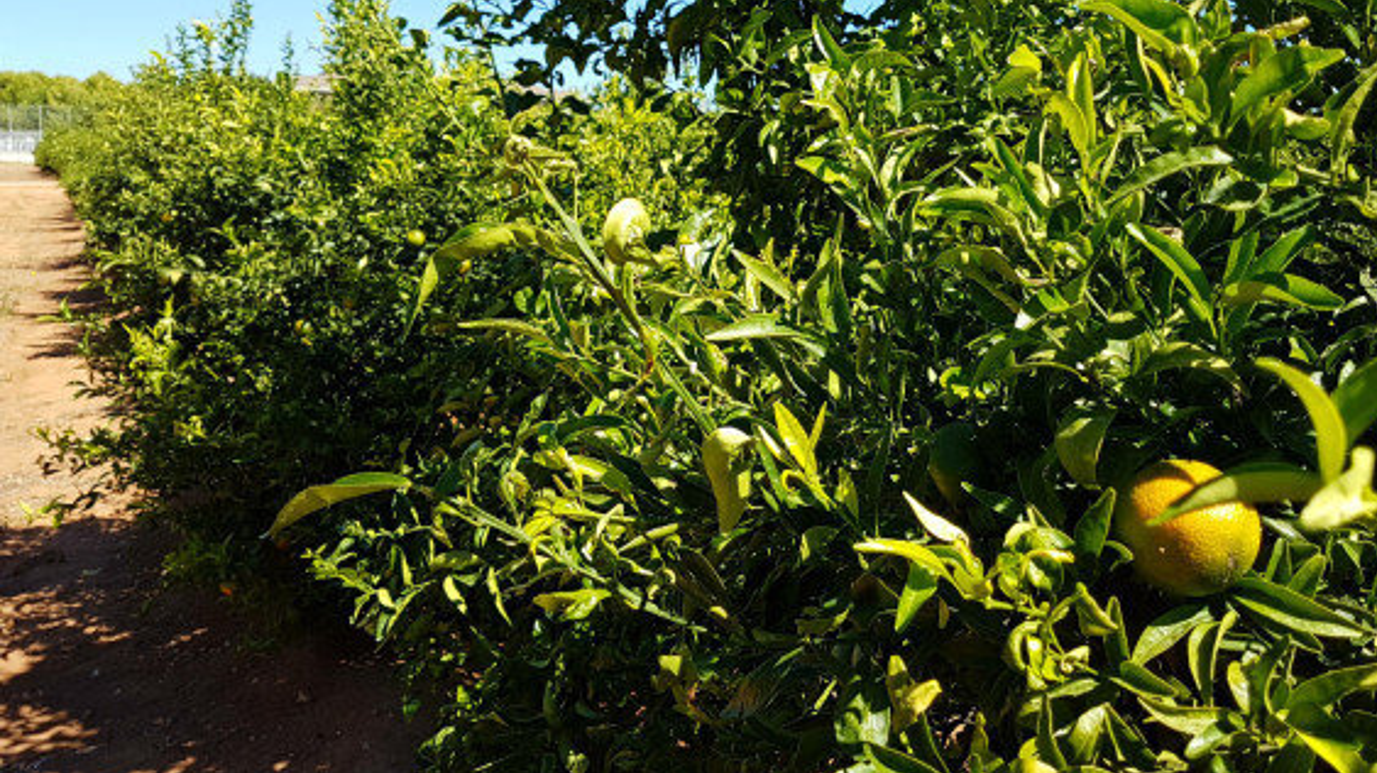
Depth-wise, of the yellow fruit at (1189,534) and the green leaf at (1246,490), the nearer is the green leaf.
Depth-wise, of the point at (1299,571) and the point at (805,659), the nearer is the point at (1299,571).
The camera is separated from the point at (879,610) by 0.692 m.
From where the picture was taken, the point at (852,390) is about 0.782 m away.
